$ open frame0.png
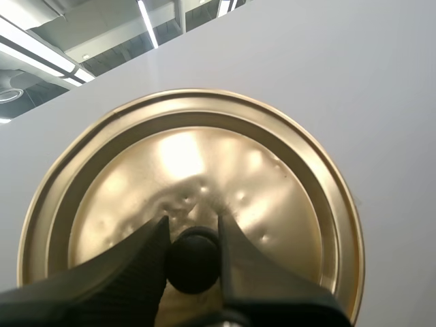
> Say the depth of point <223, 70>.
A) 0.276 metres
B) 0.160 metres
A
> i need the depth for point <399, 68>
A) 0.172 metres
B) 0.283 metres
B
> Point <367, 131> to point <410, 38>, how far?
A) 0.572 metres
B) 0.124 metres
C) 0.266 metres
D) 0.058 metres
B
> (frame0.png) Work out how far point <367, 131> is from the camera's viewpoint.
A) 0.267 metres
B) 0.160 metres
A
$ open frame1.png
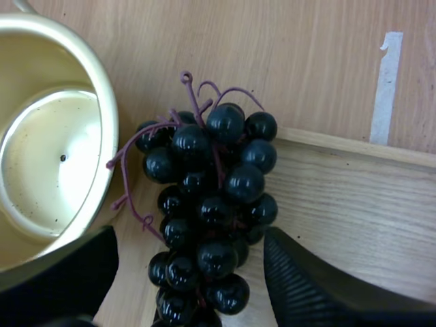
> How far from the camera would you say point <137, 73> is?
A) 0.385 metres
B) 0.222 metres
B
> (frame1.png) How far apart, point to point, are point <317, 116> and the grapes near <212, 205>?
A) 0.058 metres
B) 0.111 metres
B
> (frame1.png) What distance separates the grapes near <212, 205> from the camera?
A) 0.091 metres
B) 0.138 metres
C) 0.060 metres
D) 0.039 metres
B
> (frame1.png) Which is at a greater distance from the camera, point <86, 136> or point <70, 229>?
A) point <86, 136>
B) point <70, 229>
A
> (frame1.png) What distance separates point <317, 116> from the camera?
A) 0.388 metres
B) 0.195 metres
B
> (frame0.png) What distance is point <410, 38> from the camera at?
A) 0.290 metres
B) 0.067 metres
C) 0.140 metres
A
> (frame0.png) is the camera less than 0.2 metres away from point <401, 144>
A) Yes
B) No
B
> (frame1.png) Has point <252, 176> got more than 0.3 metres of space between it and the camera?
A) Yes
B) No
B
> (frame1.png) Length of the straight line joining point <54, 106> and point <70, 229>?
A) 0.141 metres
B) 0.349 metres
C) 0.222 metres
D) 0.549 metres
A
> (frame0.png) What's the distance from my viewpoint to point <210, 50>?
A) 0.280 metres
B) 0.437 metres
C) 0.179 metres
A
